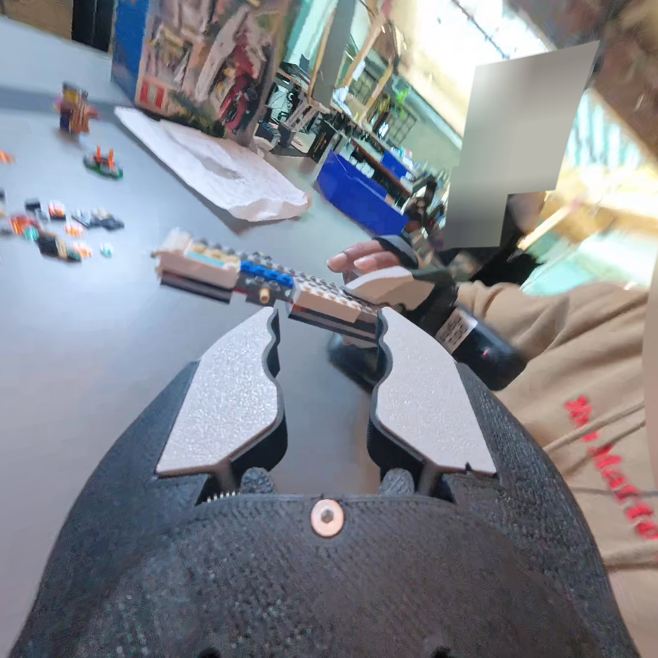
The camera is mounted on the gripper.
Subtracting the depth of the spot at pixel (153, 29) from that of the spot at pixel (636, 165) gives 3764 mm.
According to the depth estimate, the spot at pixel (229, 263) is 137 mm from the camera.
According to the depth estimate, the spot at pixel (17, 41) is 340 mm from the camera.
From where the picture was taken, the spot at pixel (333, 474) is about 217 mm away.
